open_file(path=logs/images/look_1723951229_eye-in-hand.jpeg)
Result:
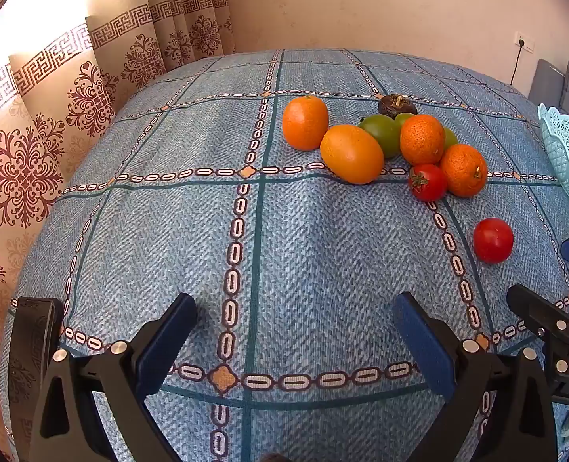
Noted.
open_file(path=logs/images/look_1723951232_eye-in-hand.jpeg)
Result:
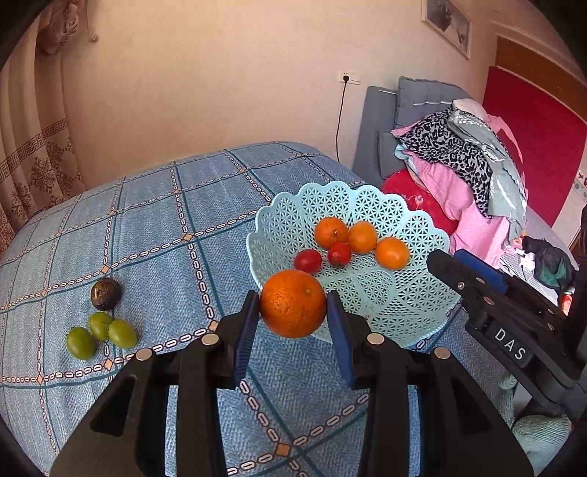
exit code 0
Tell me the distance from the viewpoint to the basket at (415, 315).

The depth is 0.179 m.

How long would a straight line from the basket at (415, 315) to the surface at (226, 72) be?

1.140 m

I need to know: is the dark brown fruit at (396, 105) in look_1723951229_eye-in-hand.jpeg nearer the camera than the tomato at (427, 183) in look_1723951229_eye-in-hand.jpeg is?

no

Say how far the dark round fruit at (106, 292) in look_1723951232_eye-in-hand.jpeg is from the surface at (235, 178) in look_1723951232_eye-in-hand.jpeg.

Best guess: 0.279 m.

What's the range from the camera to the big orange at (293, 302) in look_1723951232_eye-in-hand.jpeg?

Estimated at 0.107 m.

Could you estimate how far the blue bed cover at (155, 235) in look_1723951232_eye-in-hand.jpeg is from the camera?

It's roughly 0.266 m from the lens.

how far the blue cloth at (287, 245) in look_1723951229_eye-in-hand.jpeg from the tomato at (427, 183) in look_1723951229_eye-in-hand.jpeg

Best guess: 0.093 m.

